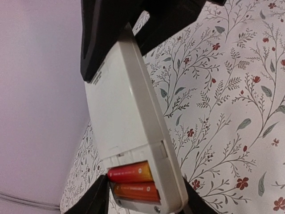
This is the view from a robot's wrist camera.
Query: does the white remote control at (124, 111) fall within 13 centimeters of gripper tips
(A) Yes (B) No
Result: (A) Yes
